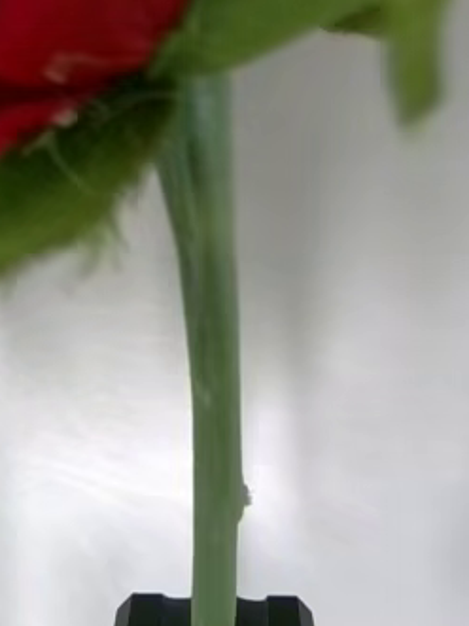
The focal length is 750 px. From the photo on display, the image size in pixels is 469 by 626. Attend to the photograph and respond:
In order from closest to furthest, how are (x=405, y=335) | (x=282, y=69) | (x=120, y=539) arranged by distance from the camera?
(x=282, y=69), (x=405, y=335), (x=120, y=539)

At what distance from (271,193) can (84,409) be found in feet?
0.17

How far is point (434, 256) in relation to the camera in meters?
0.12

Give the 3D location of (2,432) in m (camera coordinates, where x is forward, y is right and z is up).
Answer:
(0.135, -0.042, -0.021)

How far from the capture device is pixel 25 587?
0.15m

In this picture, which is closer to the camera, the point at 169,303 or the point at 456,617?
the point at 169,303

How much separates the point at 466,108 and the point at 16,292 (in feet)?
0.25

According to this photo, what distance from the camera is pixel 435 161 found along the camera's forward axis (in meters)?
0.11

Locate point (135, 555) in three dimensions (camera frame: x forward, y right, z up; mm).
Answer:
(148, -19, -47)

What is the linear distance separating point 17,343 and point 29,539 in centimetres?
4.4

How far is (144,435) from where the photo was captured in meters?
0.14

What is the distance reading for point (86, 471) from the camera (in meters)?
0.14

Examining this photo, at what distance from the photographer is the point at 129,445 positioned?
0.14 m

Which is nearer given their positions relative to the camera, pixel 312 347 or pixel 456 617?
pixel 312 347

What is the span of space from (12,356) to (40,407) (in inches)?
0.44

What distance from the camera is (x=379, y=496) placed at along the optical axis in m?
0.14

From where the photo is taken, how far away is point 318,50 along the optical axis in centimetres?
10.3

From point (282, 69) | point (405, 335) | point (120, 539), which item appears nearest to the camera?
point (282, 69)

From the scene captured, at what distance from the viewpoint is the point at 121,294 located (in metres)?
0.12

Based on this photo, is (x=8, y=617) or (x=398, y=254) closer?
(x=398, y=254)

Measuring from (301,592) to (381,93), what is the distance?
0.10 meters

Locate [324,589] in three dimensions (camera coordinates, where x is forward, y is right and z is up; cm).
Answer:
(15.0, 1.8, -5.4)

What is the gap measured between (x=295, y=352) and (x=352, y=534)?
0.04 metres
